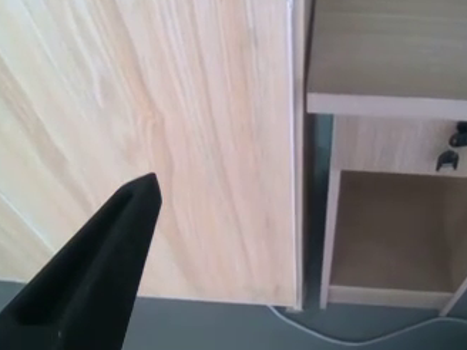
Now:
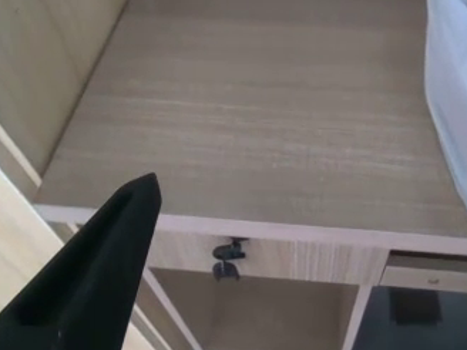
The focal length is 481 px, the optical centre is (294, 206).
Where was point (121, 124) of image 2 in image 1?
[359, 33]
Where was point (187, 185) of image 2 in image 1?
[436, 77]
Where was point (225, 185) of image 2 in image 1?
out of view
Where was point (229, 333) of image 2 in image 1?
[348, 270]
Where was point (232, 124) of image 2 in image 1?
[455, 32]
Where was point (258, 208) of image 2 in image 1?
out of view
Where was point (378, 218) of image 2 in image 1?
out of view
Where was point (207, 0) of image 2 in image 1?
out of view
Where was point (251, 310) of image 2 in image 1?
[364, 250]
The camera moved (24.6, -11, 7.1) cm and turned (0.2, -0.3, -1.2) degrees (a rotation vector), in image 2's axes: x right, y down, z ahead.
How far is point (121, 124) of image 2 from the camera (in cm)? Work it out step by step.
Same point in image 1: (359, 33)
Lens distortion: small
With the camera's turn undone = (359, 33) rotated by (-0.2, 0.3, 1.2) degrees = (365, 36)
Shift in x = 365 - 121 = 244 px
Pixels from centre = 365 - 294 = 71 px
Depth = (focal length × move right - pixels from centre × move ahead) / shift = (481 × 24.6 - 71 × 7.1) / 244 = (11832.6 - 504.1) / 244 = 11328.5 / 244 = 46.4 cm
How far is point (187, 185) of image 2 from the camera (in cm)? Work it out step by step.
Same point in image 1: (436, 77)
Lens distortion: small
With the camera's turn undone = (436, 77) rotated by (-0.2, 0.3, 1.2) degrees = (441, 82)
Shift in x = 441 - 187 = 254 px
Pixels from centre = 441 - 294 = 147 px
Depth = (focal length × move right - pixels from centre × move ahead) / shift = (481 × 24.6 - 147 × 7.1) / 254 = (11832.6 - 1043.7) / 254 = 10788.9 / 254 = 42.5 cm
